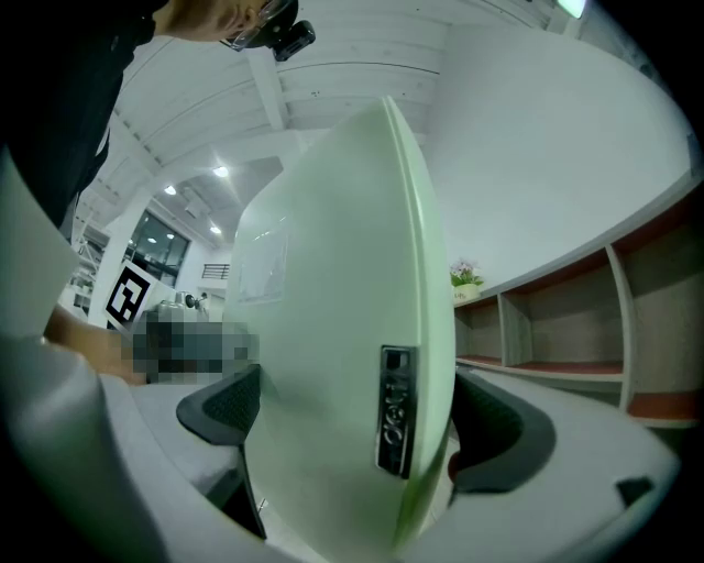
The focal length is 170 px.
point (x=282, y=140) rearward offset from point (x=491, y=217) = 28.3 inches.
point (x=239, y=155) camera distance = 54.8 inches.
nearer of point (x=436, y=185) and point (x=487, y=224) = Point (x=487, y=224).
